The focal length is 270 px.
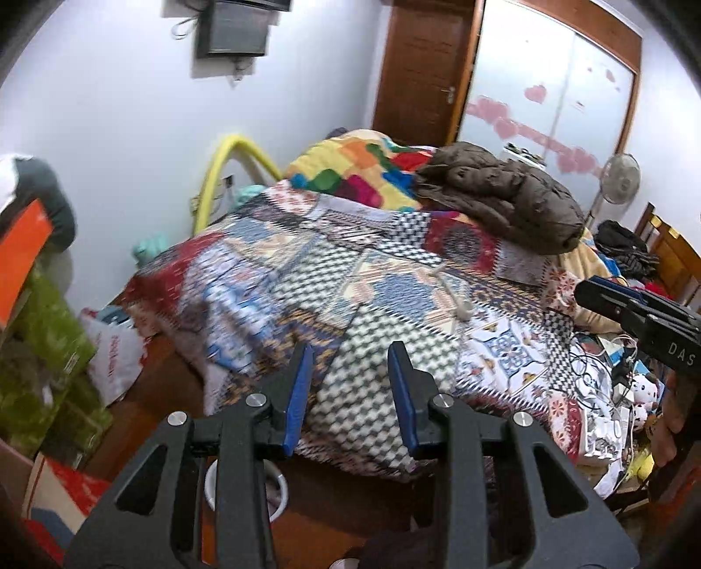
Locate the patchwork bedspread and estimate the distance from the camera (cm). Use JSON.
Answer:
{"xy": [351, 280], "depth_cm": 53.3}

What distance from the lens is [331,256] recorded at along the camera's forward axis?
584 millimetres

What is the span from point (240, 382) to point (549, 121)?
256.5cm

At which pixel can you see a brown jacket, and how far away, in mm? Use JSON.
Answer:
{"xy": [504, 193], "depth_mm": 609}

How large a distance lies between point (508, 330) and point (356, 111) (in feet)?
8.859

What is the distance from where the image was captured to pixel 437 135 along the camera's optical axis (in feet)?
8.152

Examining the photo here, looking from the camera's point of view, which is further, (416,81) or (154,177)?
(416,81)

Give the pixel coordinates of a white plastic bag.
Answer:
[116, 355]

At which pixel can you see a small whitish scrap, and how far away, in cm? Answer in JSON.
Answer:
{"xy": [465, 312], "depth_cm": 47.7}

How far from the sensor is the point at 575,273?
23.96 inches

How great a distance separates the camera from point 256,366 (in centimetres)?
41.3

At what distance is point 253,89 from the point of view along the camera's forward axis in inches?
43.83

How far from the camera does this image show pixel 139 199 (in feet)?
2.679

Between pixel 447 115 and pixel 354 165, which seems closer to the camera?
pixel 354 165

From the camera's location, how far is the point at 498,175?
617 mm

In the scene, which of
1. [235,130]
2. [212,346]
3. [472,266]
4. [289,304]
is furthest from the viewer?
[235,130]

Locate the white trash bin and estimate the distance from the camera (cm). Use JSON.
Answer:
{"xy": [281, 484], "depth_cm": 44.2}

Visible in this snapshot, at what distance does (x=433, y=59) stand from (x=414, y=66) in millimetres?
234

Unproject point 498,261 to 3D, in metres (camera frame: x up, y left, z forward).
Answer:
(0.054, -0.395, 0.642)

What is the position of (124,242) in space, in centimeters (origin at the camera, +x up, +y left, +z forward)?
(16.6, 94.6, 81.8)

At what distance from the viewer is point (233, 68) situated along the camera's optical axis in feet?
2.979

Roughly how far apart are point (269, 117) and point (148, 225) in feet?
3.090

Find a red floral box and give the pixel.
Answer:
(66, 490)
